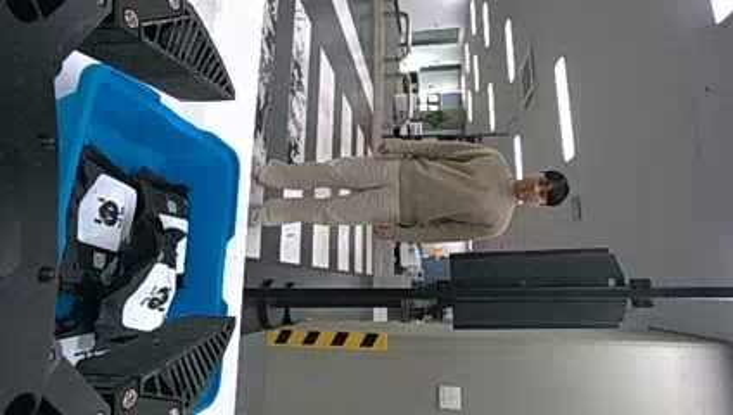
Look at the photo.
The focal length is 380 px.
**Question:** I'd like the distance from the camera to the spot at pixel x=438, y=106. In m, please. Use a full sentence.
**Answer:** The distance between the lens and the spot at pixel x=438, y=106 is 7.15 m.

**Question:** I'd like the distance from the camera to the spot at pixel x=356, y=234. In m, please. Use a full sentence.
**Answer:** The distance between the lens and the spot at pixel x=356, y=234 is 5.43 m.

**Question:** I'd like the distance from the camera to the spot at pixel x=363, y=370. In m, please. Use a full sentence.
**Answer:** The distance between the lens and the spot at pixel x=363, y=370 is 2.30 m.

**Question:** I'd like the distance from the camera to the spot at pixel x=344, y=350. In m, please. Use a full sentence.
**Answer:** The distance between the lens and the spot at pixel x=344, y=350 is 2.34 m.

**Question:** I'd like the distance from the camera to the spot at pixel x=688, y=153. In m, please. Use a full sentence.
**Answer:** The distance between the lens and the spot at pixel x=688, y=153 is 2.40 m.

